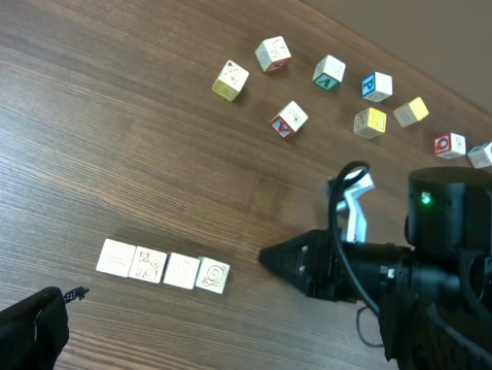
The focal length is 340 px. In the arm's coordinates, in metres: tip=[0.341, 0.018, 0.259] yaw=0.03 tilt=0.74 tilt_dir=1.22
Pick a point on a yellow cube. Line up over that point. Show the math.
Yellow cube: pixel (370, 119)
Spot straight below the gripper: (146, 272)
Gap right in the picture ≈ 0.282 m
Gap up in the picture ≈ 0.202 m
Picture right, in the arm's axes = (cos(yaw), sin(yaw)) = (cos(0.03), sin(0.03)) = (1.000, 0.030)
Picture up, in the arm's axes = (-sin(yaw), cos(yaw)) = (-0.030, 1.000)
Move = gap right * picture right + gap up * picture up = 0.282 * (1.000, 0.030) + 0.202 * (-0.030, 1.000) = (0.276, 0.210) m
Goal = tip + move = (0.341, 0.018) + (0.276, 0.210) = (0.617, 0.228) m
Distance to move = sqrt(0.276^2 + 0.210^2) = 0.347 m
Lined up before moving (within 0.02 m)? 0.347 >= 0.02, so no
